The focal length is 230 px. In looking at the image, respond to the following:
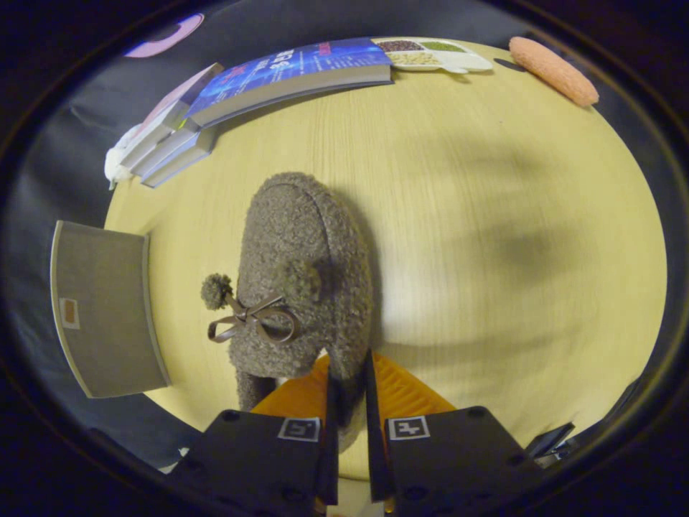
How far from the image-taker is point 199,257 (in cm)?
23.3

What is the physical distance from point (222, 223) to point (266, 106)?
0.627ft

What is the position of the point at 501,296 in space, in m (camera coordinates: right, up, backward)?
(0.114, -0.031, -0.142)

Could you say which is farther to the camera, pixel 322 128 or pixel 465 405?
pixel 322 128

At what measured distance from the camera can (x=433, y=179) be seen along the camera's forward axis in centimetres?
17.0

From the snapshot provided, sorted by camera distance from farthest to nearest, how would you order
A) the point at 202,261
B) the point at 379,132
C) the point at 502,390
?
1. the point at 202,261
2. the point at 379,132
3. the point at 502,390

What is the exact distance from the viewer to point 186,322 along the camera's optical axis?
23.0cm

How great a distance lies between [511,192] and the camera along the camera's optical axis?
5.84 inches

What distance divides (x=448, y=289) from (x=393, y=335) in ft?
0.184

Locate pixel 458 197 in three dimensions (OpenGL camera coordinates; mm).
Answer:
(88, 56, -162)

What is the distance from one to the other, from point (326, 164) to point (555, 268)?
0.221 meters

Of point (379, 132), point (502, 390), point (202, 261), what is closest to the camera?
point (502, 390)

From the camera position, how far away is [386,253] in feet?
0.571

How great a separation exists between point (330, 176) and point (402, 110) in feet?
0.365

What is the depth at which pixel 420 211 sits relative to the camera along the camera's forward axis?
170 mm

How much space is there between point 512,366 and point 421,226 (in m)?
0.147

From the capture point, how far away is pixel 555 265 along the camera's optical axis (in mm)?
128

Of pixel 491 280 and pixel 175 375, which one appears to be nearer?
pixel 491 280

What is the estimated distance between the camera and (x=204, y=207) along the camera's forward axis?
0.792 feet

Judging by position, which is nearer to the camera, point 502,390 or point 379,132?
point 502,390

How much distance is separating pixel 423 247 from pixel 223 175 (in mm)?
240

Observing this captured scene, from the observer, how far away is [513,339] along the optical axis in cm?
13.3

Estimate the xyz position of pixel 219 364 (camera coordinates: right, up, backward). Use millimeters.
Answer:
(-142, -133, -212)
